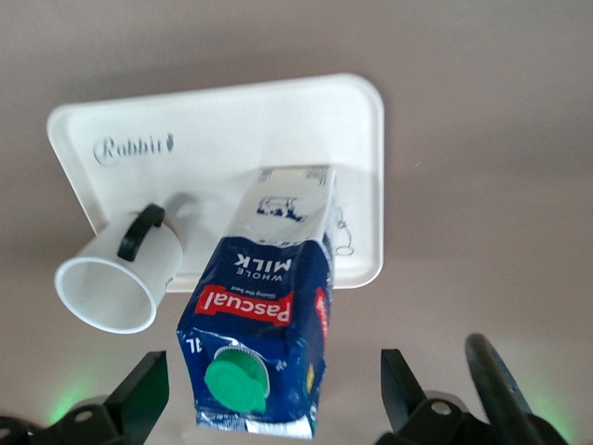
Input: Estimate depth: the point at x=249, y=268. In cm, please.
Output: 21.4
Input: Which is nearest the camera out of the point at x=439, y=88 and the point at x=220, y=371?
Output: point at x=220, y=371
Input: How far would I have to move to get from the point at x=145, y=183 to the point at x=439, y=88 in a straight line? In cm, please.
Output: 28.8
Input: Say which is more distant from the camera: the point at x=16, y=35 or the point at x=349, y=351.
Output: point at x=349, y=351
